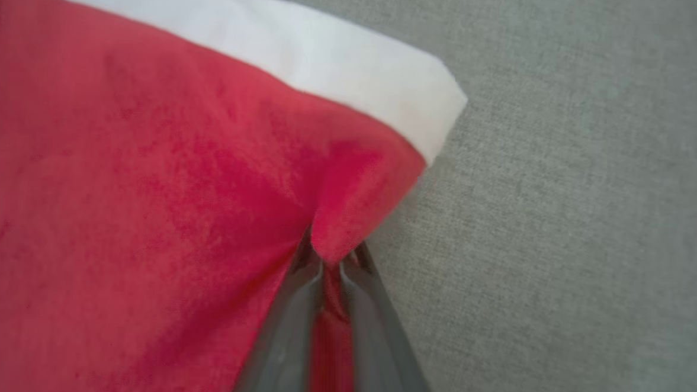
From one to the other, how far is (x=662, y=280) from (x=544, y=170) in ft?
0.18

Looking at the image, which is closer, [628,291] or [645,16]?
[628,291]

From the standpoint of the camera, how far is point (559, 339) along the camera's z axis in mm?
95

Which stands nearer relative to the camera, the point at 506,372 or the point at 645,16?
the point at 506,372

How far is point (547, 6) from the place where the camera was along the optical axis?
0.401 feet

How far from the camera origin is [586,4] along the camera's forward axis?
12.2cm

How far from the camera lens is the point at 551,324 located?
0.10 metres

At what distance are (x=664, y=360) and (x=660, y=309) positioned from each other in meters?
0.02

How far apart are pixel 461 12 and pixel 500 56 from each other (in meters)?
0.02

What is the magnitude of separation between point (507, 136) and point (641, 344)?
8.6 cm

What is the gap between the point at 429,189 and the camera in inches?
4.20

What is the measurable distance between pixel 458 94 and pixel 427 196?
40mm

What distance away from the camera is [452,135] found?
0.11 metres

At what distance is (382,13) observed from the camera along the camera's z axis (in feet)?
0.41

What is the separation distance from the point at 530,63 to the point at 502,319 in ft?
0.32

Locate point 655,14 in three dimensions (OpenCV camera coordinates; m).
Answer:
(0.126, -0.075, 0.120)

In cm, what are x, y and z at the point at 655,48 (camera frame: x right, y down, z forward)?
(12.2, -5.9, 11.6)

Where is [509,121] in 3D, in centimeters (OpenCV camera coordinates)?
(5.9, -2.7, 11.1)

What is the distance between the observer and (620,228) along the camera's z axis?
100mm

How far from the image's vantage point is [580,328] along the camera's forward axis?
0.10 meters
